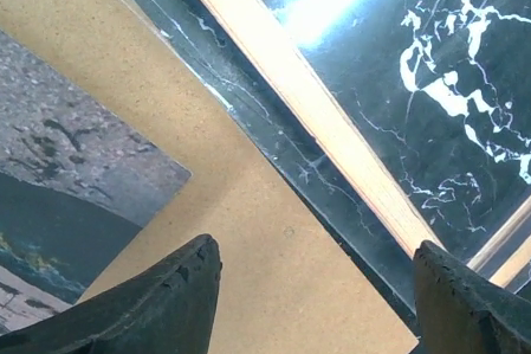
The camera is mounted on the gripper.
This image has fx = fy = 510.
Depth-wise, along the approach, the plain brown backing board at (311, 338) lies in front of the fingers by 0.021 m.
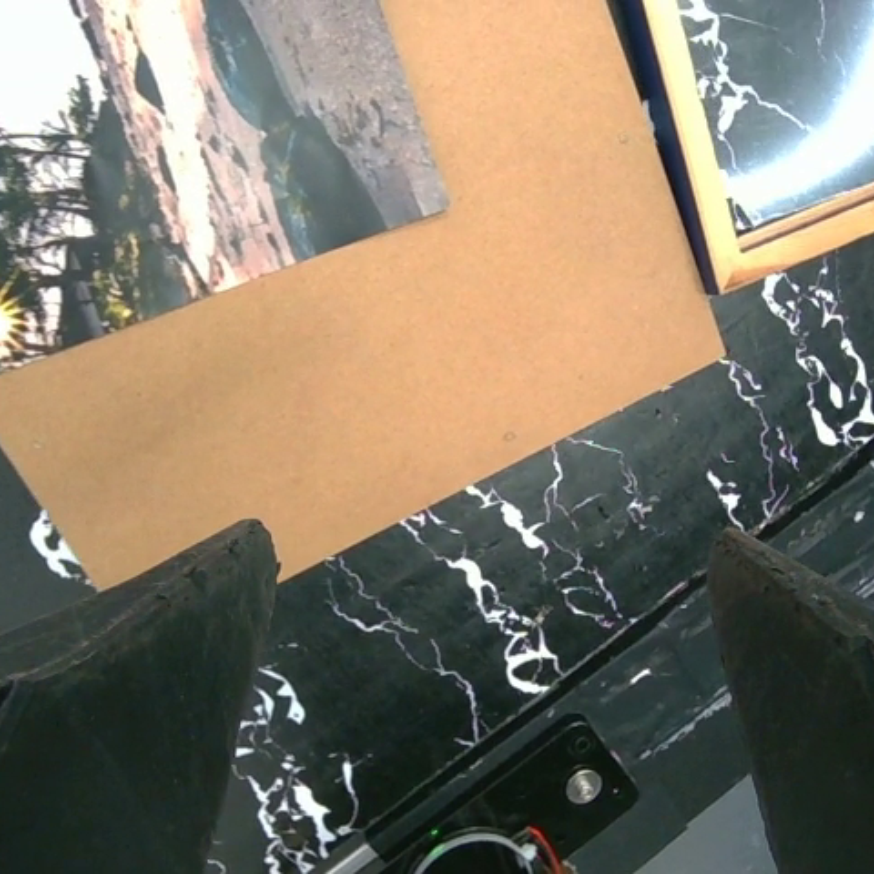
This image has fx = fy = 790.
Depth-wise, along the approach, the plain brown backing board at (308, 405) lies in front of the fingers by 0.148 m.
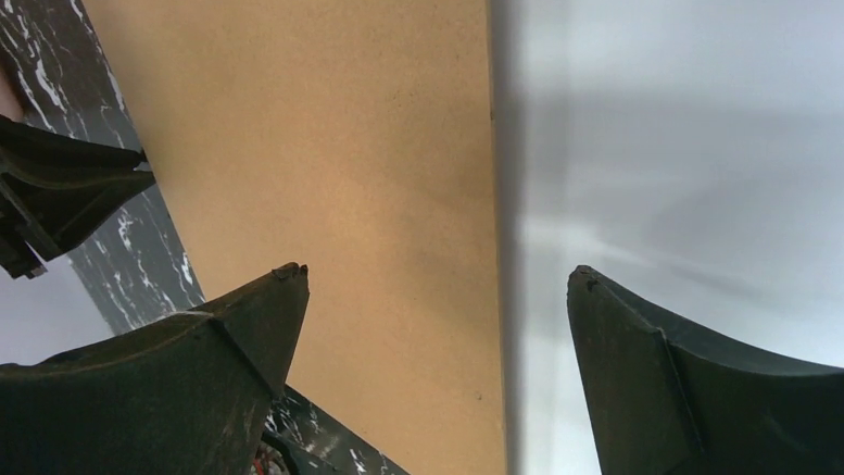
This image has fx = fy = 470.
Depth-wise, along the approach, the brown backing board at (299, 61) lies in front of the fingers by 0.092 m.
